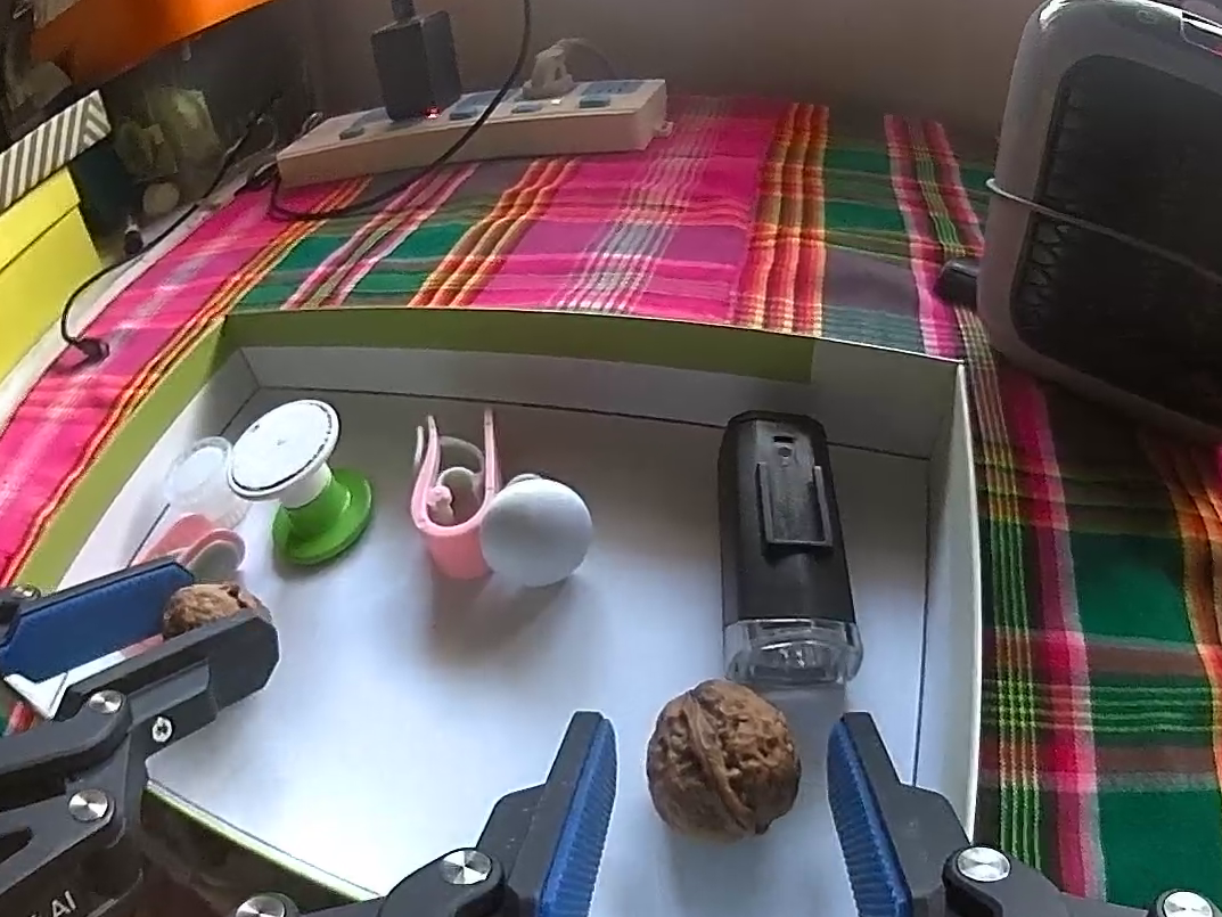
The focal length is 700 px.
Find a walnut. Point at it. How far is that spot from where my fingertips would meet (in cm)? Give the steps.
Where the fingertips would meet: at (719, 750), depth ~ 12.9 cm
Walnut: at (722, 767), depth ~ 11.5 cm
Forward = object depth - fingertip depth = 11.5 - 12.9 = -1.4 cm
Right of the fingertips ~ 0.0 cm
Down from the fingertips ~ -0.1 cm
Distance = sqrt(forward**2 + right**2 + down**2) = sqrt((-1.4)**2 + 0.0**2 + (-0.1)**2) = 1.4 cm
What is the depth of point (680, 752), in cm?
11.8
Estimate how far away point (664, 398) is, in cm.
18.8
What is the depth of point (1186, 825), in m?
0.125
